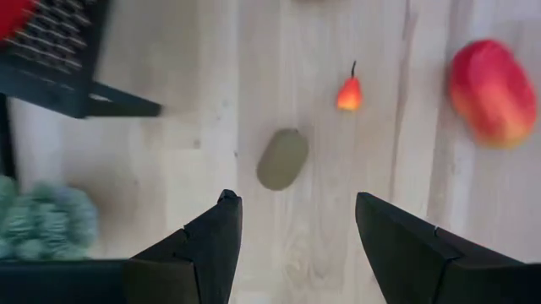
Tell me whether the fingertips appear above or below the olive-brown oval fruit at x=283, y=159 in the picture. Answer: below
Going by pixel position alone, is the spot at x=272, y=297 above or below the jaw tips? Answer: below
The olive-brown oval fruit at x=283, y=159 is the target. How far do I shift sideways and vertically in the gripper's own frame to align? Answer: right: 0.1 cm, down: 4.9 cm
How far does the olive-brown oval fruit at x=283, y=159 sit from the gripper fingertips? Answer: 18.5 cm
